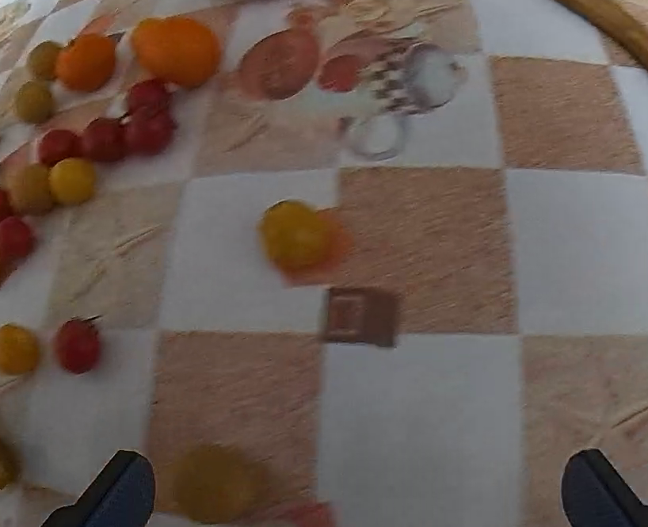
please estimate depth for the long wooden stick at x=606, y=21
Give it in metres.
Depth: 0.191 m.
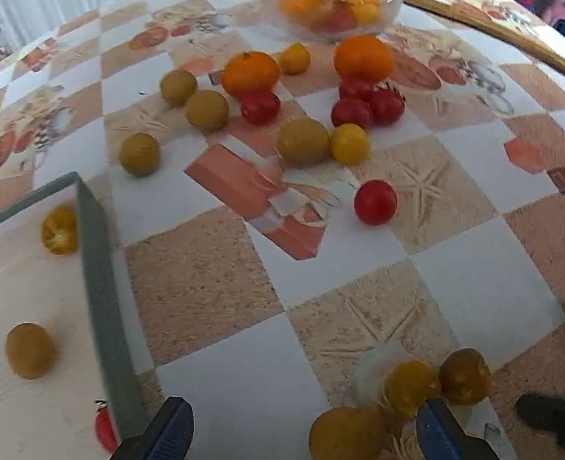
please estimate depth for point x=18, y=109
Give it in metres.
Depth: 0.286 m.
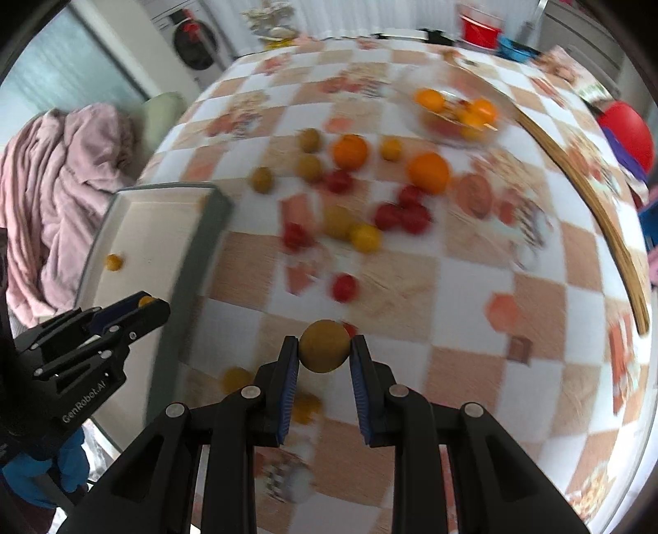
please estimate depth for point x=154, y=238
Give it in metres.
Depth: 0.247 m.
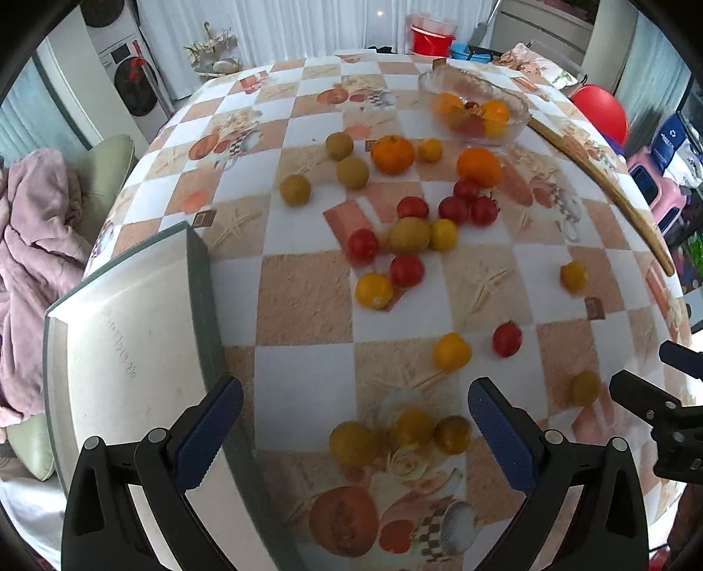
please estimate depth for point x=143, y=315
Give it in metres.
Depth: 0.169 m.
